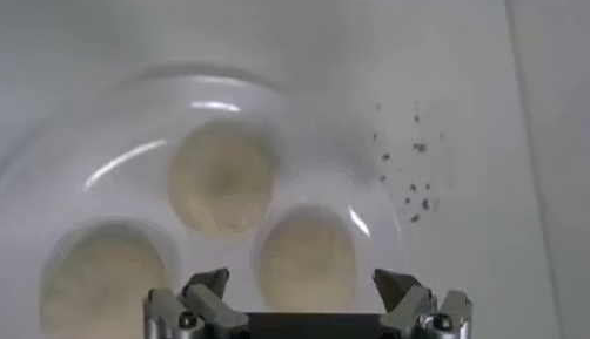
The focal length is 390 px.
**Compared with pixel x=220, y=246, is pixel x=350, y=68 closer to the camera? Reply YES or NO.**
NO

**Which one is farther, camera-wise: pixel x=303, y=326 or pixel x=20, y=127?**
pixel x=20, y=127

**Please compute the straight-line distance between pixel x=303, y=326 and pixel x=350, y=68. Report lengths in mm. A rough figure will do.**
approximately 245 mm

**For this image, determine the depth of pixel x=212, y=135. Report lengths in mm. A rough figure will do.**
approximately 293 mm

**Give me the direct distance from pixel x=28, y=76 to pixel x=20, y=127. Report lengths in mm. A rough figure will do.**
approximately 36 mm

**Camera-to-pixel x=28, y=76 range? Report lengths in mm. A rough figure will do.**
approximately 265 mm

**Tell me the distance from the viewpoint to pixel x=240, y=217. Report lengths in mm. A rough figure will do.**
approximately 294 mm

